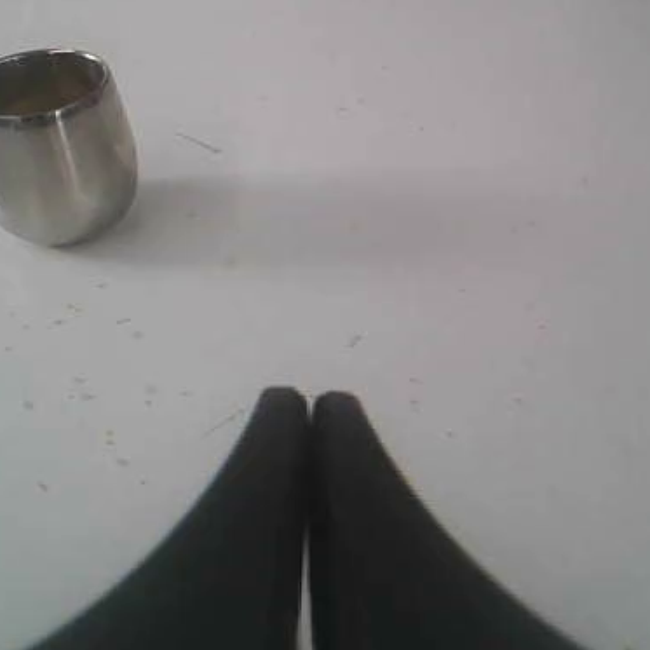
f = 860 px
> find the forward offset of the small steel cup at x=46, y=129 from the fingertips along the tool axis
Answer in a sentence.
The along-axis distance from the fingertips to the small steel cup at x=46, y=129 works out to 26.1 centimeters.
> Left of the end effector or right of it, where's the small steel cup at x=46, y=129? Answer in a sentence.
Horizontally, the small steel cup at x=46, y=129 is offset from the gripper to the left.
